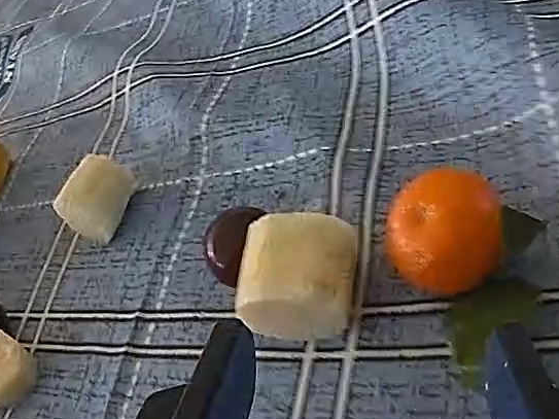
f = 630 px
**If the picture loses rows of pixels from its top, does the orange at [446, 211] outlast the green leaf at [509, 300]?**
no

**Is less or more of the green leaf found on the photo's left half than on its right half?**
less

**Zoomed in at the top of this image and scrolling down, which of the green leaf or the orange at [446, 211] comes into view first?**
the orange

